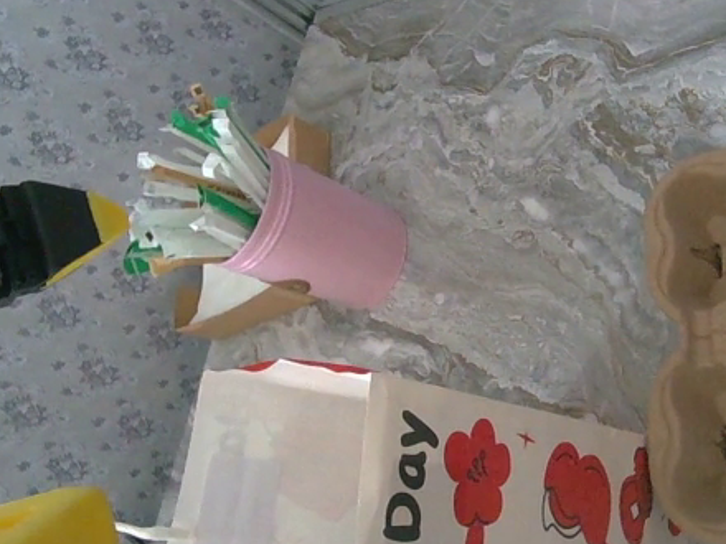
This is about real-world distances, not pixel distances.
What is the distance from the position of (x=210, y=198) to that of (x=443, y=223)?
214 mm

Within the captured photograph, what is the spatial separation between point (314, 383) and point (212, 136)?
25.9cm

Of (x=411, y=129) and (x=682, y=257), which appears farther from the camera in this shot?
(x=411, y=129)

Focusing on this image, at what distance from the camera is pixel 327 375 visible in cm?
24.3

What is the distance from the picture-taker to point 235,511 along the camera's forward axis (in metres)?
0.295

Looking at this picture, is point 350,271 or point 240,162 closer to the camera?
point 240,162

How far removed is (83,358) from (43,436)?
0.312 ft

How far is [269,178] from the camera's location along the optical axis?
51.4 cm

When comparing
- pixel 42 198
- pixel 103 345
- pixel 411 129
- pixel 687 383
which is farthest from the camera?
pixel 103 345

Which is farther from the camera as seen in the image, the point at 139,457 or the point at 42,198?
the point at 139,457

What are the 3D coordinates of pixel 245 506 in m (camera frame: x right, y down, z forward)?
(-0.053, 0.107, 0.299)

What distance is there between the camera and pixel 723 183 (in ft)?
1.150

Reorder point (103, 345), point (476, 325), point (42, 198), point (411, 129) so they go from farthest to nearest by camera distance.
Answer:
point (103, 345), point (411, 129), point (476, 325), point (42, 198)

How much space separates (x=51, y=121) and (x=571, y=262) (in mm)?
595

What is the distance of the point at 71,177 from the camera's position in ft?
2.518

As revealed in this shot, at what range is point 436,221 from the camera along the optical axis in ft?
1.937

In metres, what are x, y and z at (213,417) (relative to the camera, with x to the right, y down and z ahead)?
(-0.066, 0.065, 0.294)

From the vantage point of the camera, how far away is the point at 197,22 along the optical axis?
84.5cm

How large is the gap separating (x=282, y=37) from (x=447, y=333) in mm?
574

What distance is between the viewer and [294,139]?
2.363 ft

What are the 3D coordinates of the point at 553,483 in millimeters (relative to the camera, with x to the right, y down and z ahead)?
(82, 92, 272)

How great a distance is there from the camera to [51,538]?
0.084 metres

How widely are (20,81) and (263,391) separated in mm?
592
